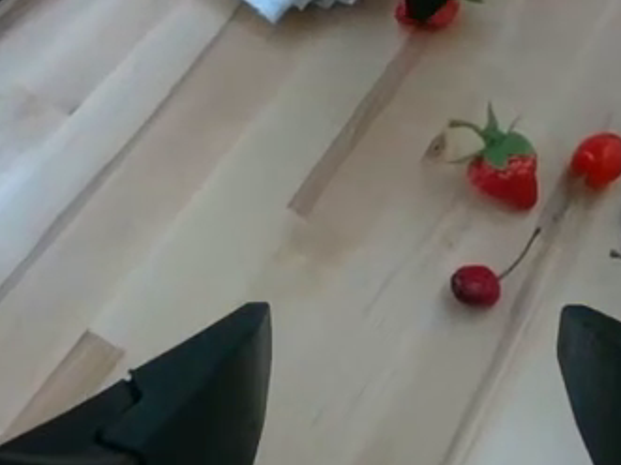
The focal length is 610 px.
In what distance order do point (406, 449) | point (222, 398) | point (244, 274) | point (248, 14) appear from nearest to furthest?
point (222, 398), point (406, 449), point (244, 274), point (248, 14)

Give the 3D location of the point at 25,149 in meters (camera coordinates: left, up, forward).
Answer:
(0.149, 0.044, 0.330)

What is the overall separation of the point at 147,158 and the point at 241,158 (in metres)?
0.049

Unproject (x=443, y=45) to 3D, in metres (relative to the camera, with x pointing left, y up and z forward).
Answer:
(-0.075, 0.104, 0.333)

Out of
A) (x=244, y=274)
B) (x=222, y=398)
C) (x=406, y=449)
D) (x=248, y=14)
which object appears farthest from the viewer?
(x=248, y=14)

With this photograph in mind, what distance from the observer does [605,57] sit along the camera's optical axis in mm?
319

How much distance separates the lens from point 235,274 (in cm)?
28.8

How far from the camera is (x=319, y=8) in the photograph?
1.156ft

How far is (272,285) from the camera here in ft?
0.931

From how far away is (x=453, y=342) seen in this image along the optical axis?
0.865 ft

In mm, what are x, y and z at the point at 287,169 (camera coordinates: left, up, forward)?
(11, 32, 309)

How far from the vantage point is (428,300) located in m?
0.273

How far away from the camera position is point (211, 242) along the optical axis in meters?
0.296

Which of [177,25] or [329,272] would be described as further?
[177,25]

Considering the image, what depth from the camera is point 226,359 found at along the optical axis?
83 millimetres

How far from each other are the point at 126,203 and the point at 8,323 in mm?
76

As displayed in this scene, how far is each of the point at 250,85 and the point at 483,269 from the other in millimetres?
161

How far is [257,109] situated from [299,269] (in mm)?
95

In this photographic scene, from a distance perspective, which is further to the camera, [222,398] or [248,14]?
[248,14]

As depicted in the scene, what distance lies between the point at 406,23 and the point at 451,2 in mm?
27

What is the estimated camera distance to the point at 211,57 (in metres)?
0.345

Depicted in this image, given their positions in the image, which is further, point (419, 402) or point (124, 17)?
point (124, 17)

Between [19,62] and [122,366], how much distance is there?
193 millimetres
